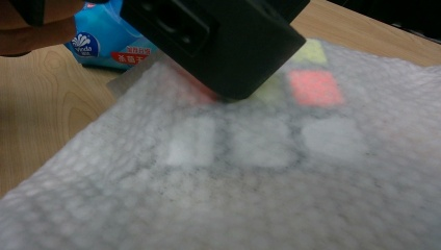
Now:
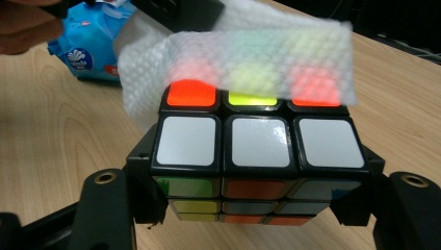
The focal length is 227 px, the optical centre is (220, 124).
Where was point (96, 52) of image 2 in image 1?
[101, 37]
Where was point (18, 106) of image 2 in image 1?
[20, 94]
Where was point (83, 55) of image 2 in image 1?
[88, 40]
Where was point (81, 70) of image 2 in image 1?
[86, 56]
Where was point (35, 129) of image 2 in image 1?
[38, 119]
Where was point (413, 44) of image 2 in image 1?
[429, 35]
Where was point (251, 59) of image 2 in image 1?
moved
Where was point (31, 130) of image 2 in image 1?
[34, 120]
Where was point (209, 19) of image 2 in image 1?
moved
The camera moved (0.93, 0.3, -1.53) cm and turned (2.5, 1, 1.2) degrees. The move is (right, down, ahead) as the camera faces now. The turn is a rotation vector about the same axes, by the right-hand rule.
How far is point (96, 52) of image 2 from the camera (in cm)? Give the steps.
Match in image 1: (101, 37)
Lens distortion: small
With the camera's turn undone = (101, 37) rotated by (-2.5, -1, -1.2) degrees = (96, 50)
Disparity in y = 50 - 52 = -2 px, too small to triangulate
Estimated depth: about 24.5 cm
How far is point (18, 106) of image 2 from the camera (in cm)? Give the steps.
Match in image 1: (20, 94)
Lens distortion: small
With the camera's turn undone = (20, 94) rotated by (-2.5, -1, -1.2) degrees = (13, 108)
Disparity in x = 13 - 18 = -5 px, too small to triangulate
Estimated depth: about 24.2 cm
